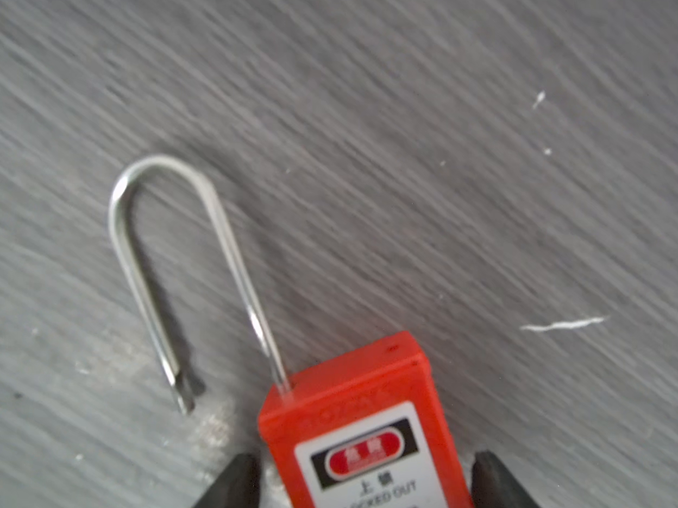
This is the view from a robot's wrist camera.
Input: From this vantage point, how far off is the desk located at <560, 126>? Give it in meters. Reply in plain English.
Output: Its depth is about 0.092 m.
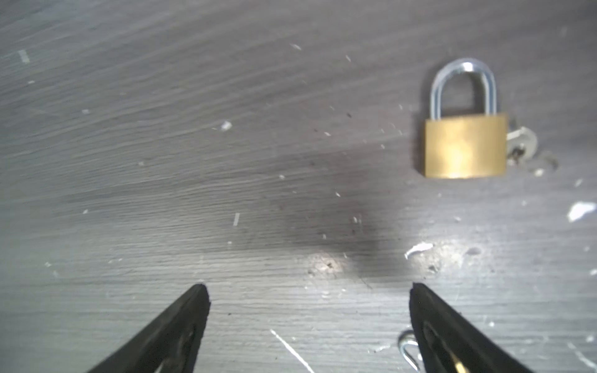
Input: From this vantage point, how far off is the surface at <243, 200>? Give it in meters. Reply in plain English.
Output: Its depth is about 0.137 m.
